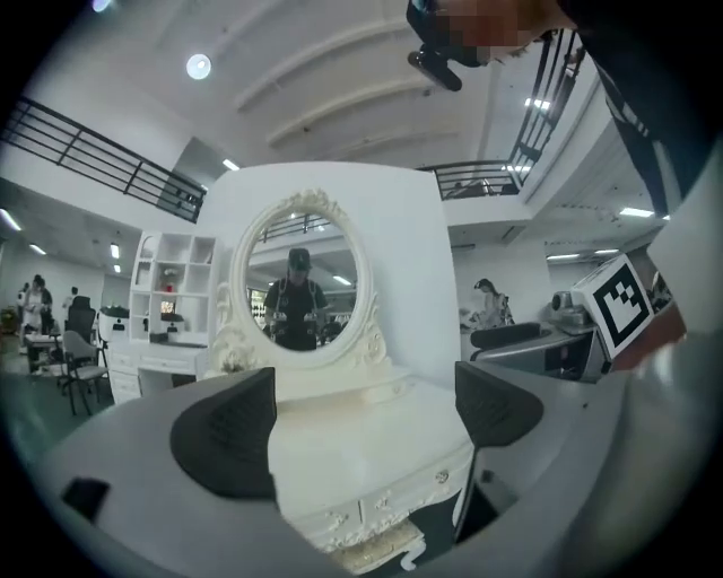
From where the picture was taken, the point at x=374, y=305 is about 71.7 centimetres away.
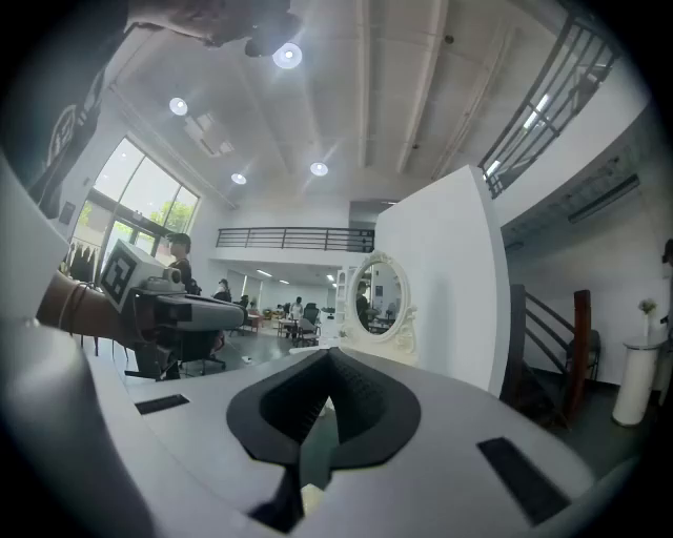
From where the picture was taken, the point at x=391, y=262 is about 106.3 centimetres away.
